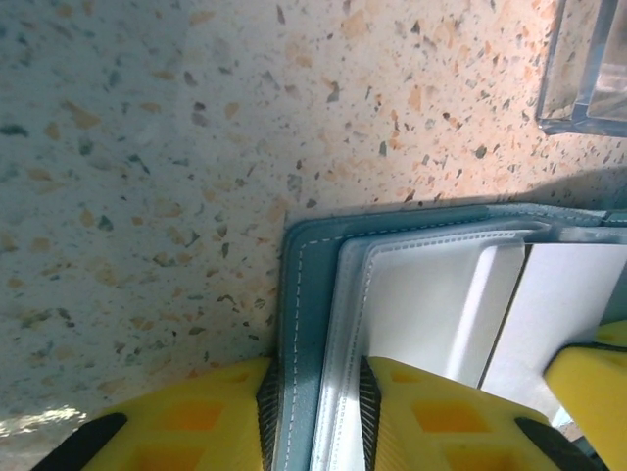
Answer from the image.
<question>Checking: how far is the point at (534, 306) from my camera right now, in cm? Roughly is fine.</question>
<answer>about 12 centimeters</answer>
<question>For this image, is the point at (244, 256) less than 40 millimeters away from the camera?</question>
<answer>no</answer>
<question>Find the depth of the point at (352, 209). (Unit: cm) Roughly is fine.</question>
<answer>about 8 centimeters</answer>
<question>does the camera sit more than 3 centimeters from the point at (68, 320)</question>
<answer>yes</answer>
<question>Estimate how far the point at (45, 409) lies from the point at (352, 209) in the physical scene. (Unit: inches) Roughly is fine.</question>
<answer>about 3 inches</answer>
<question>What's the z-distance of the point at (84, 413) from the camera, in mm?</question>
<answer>about 73 millimeters</answer>
